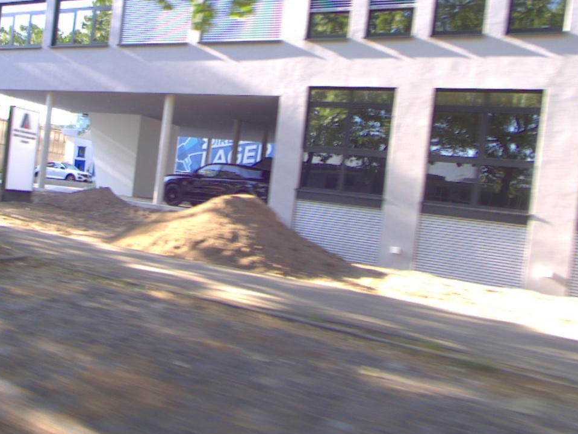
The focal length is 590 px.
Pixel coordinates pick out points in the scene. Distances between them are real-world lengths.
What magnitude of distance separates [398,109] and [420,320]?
10965 mm

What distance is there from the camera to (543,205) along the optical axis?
16139 mm

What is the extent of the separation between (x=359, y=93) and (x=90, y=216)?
8755 millimetres

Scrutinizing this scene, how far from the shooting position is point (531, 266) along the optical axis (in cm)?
1620

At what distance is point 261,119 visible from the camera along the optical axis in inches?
945

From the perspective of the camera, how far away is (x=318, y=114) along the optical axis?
20.9 m

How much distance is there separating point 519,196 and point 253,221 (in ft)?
27.5

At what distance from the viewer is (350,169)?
17990 mm

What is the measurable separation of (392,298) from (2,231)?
257 inches

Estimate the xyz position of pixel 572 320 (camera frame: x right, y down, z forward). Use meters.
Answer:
(3.95, 1.41, 9.37)

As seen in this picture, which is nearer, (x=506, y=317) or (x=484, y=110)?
(x=506, y=317)

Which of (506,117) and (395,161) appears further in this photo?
(506,117)

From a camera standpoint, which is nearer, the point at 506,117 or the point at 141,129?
the point at 506,117

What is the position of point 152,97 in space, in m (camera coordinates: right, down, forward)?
(-4.97, -4.19, 21.17)

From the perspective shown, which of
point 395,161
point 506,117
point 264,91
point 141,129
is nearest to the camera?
point 395,161

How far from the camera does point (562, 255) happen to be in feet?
52.4

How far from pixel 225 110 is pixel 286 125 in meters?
4.79

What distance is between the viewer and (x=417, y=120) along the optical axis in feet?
56.5

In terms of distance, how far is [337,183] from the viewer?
18190 millimetres

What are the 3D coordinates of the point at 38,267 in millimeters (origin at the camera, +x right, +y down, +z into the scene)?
(-3312, 659, 7456)

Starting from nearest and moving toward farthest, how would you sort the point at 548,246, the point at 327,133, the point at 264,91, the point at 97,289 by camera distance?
the point at 97,289 < the point at 548,246 < the point at 264,91 < the point at 327,133

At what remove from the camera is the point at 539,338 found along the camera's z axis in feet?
23.7

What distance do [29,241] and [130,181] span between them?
60.8 ft
